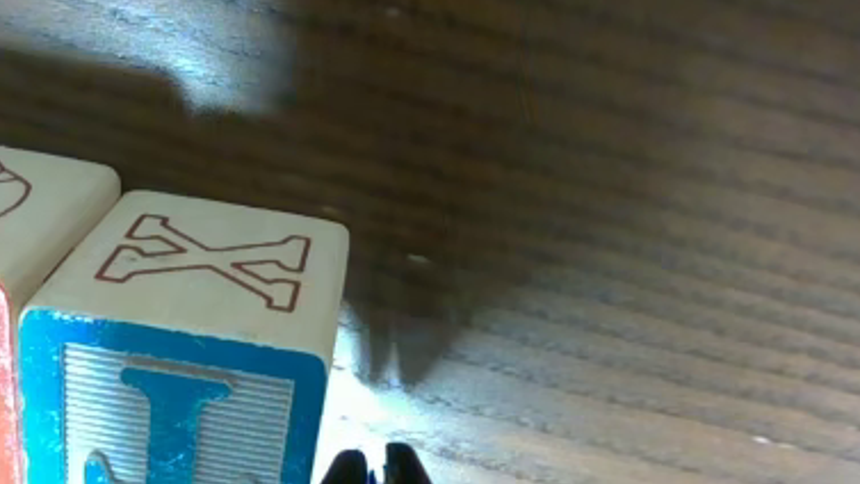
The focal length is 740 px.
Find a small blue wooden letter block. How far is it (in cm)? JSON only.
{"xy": [179, 323], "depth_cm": 7.1}
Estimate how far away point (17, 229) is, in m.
0.08
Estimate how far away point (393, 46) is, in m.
0.09
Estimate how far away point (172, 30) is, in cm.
8.7
